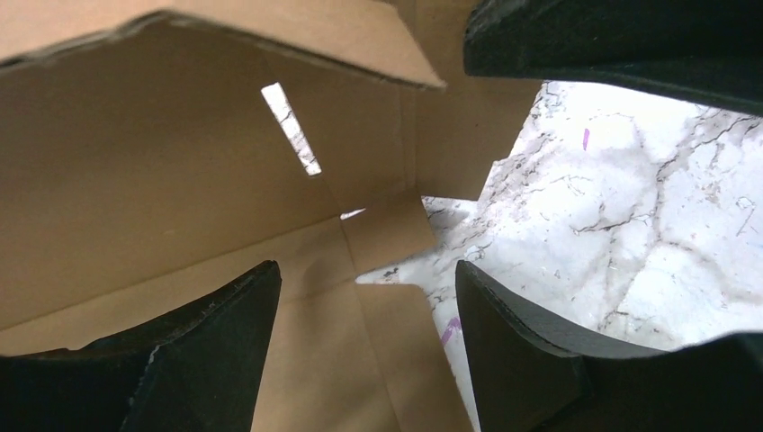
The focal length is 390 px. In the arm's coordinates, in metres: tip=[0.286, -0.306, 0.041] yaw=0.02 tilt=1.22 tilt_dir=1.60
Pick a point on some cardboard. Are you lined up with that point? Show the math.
Cardboard: pixel (160, 193)
Going straight down, the gripper lands at: (366, 269)
Gap right in the picture: about -0.061 m
Gap up in the picture: about 0.016 m
Picture right, in the arm's axes = (cos(yaw), sin(yaw)) = (cos(0.02), sin(0.02)) = (1.000, 0.020)
Picture up, in the arm's axes = (-sin(yaw), cos(yaw)) = (-0.020, 1.000)
Move = gap right * picture right + gap up * picture up = -0.061 * (1.000, 0.020) + 0.016 * (-0.020, 1.000) = (-0.061, 0.015) m
New position = tip + move = (0.286, -0.306) + (-0.061, 0.015) = (0.225, -0.291) m
Distance to move = sqrt((-0.061)^2 + 0.015^2) = 0.063 m
Lined up (within 0.02 m)? 0.063 >= 0.02, so no
